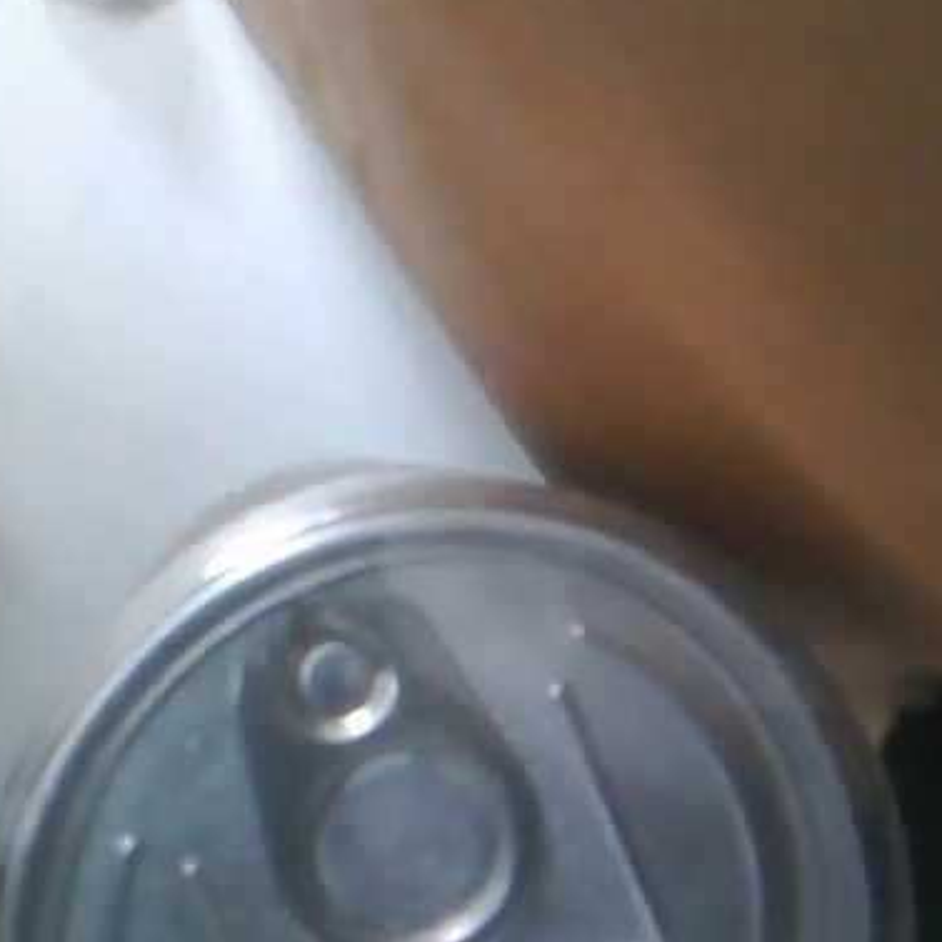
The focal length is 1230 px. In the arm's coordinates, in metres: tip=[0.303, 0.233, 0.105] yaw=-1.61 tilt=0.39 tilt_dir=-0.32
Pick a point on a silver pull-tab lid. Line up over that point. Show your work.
Silver pull-tab lid: pixel (446, 820)
Where the gripper would land: (435, 816)
Offset right in the image ≈ -0.003 m
Offset up in the image ≈ 0.007 m
Image right, in the arm's axes = (cos(yaw), sin(yaw)) = (cos(-1.61), sin(-1.61)) = (-0.039, -0.999)
Image up, in the arm's axes = (-sin(yaw), cos(yaw)) = (0.999, -0.039)
Move = offset right × image right + offset up × image up = -0.003 × (-0.039, -0.999) + 0.007 × (0.999, -0.039) = (0.007, 0.003) m
New position = tip + move = (0.303, 0.233) + (0.007, 0.003) = (0.310, 0.236) m
Length of the move = √(0.007² + 0.003²) = 0.008 m
Lined up before the move (within 0.02 m)? 0.008 < 0.02, so yes
